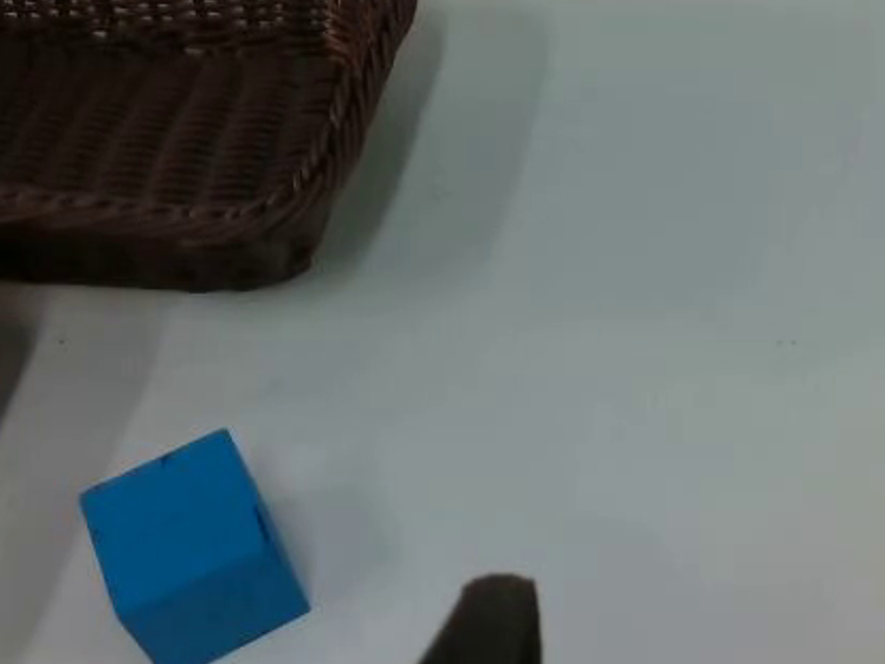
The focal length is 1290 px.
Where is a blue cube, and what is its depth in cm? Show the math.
Position in the image: (194, 554)
Opposite edges: (145, 462), (232, 649)
Apparent span = sqrt((232 - 145)^2 + (649 - 462)^2) = 206 px
Physical span: about 6.6 cm
Depth = focal length * physical span / apparent span = 1290 * 6.6 / 206 = 41.3 cm
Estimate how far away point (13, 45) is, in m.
0.616
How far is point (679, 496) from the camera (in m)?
0.447
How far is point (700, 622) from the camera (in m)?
0.417
